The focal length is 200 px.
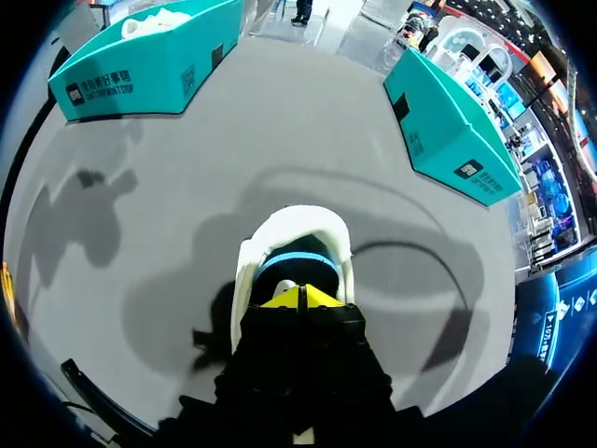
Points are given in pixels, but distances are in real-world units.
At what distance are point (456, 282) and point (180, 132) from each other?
510mm

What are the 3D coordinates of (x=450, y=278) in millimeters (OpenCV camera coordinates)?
(256, 110, 262)

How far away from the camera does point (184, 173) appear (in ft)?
0.673

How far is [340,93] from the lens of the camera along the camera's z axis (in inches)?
13.27

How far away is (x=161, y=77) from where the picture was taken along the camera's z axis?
161 millimetres

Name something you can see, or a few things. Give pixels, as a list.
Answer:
- blue insole (297, 266)

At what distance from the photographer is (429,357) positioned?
203 mm

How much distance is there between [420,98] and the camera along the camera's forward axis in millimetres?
285

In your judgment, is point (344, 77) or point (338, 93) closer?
point (338, 93)

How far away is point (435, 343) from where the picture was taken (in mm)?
213

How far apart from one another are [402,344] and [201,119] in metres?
0.423

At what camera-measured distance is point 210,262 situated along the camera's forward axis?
183mm

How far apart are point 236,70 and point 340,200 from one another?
0.315 metres

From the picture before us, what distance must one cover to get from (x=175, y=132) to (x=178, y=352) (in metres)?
0.275

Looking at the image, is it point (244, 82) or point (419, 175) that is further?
point (419, 175)

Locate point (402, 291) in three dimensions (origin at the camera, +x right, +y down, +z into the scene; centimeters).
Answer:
(13.5, 10.3, 22.9)

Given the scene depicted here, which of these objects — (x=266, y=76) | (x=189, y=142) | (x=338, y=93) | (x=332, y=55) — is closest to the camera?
(x=189, y=142)

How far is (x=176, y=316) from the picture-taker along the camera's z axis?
153 mm
